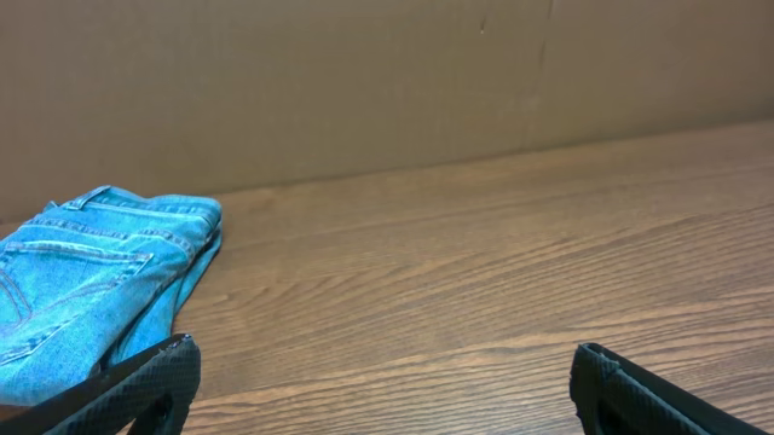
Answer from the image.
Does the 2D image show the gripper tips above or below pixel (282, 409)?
above
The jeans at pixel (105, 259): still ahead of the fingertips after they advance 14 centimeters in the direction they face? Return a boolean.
true
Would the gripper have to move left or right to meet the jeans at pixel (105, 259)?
left
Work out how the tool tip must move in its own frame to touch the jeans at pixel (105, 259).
25.8 centimeters to the left, 11.8 centimeters down and 23.2 centimeters forward
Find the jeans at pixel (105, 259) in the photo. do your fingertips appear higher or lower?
lower
